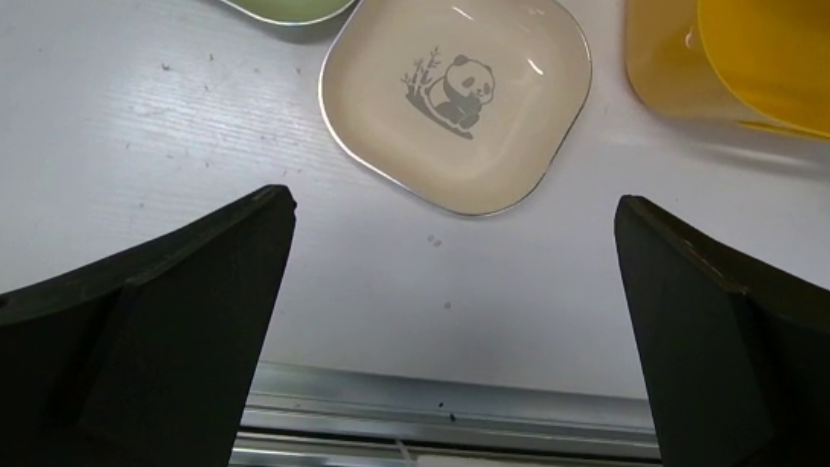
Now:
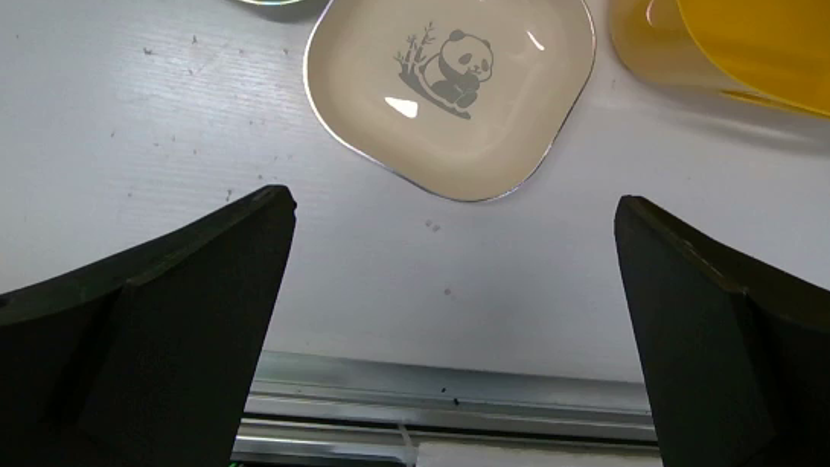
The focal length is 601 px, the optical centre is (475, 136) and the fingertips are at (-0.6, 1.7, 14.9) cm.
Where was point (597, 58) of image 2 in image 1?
[594, 85]
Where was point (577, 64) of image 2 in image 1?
[574, 90]
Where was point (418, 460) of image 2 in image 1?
out of view
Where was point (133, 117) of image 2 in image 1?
[147, 130]
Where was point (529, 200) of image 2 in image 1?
[528, 219]
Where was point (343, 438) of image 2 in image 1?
[341, 452]
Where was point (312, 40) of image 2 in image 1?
[327, 60]
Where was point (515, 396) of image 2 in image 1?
[511, 412]
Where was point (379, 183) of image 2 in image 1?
[384, 197]
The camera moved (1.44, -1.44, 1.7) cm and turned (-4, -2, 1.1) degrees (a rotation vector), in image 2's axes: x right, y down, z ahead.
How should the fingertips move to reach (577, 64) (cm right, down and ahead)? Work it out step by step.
In image 1: (574, 90)
Lens distortion: small
Corrected for the turn = (574, 90) rotated by (4, 2, -1.1) degrees = (595, 45)
Parallax in y = 45 − 64 = -19 px
Pixels from centre = 45 − 136 = -91 px
Depth = (focal length × move down − pixels from centre × move ahead) ÷ parallax = (601 × (-1.44) − (-91) × 1.7) ÷ (-19) = (-865.44 − (-154.7)) ÷ (-19) = -710.74 ÷ (-19) = 37.4 cm
Right of the camera = (x − centre x) × depth ÷ focal length = (577 − 475) × 37.4 ÷ 601 = 6.3 cm
Down from the camera = (y − centre y) × depth ÷ focal length = (64 − 136) × 37.4 ÷ 601 = -4.5 cm
Offset = (right, down, depth) − fingertips = (6.3, -4.5, 37.4) − (-0.6, 1.7, 14.9) = (6.9, -6.2, 22.5) cm
Is that point where the fingertips would close? no
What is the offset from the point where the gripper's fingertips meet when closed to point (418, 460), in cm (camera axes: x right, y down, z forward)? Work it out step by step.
In image 1: out of view, so can't triangulate
Depth ≈ 34.3 cm
Right of the camera ≈ -3.3 cm
Down from the camera ≈ 18.7 cm
Offset = (right, down, depth) − fingertips = (-3.3, 18.7, 34.3) − (-0.6, 1.7, 14.9) = (-2.7, 17.0, 19.4) cm
Is that point where the fingertips would close? no
